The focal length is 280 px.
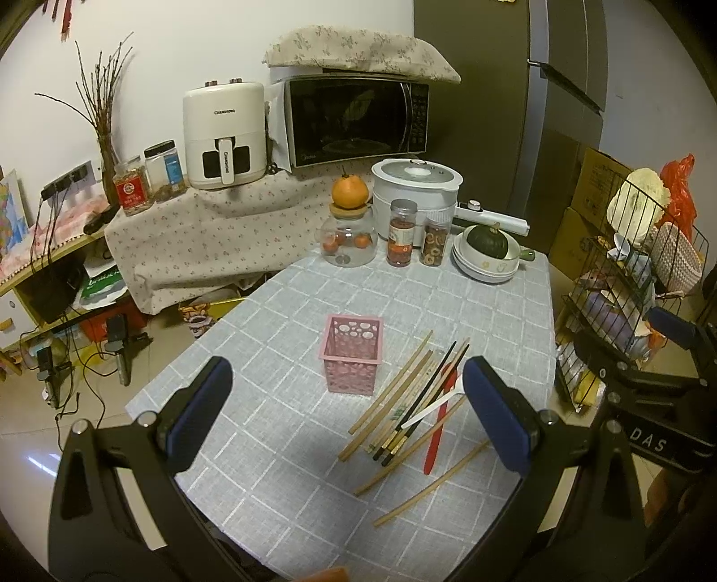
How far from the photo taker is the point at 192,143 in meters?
0.57

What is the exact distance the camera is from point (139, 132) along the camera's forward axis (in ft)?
2.02

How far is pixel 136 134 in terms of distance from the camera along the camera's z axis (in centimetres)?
61.2

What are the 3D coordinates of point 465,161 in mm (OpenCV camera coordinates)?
(436, -442, 876)

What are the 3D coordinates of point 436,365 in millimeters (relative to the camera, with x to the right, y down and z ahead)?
(148, 137, 424)

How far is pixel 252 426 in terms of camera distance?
344mm

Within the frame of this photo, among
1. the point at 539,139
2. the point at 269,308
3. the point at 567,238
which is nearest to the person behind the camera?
the point at 269,308

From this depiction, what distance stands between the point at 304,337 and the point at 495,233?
465mm

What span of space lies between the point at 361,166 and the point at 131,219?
2.269 ft

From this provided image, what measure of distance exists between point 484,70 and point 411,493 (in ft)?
3.59

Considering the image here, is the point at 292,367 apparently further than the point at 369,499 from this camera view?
Yes

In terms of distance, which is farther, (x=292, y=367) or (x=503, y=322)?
(x=503, y=322)

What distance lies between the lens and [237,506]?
0.809 ft

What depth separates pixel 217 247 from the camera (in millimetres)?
720

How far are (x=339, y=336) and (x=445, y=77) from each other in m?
0.79

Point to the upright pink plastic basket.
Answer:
(352, 354)

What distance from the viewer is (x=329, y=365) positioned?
344mm

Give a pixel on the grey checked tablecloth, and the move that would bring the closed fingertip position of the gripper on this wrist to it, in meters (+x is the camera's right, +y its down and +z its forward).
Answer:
(287, 439), offset (-0.081, 0.184, 0.202)

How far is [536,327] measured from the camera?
47.2 centimetres
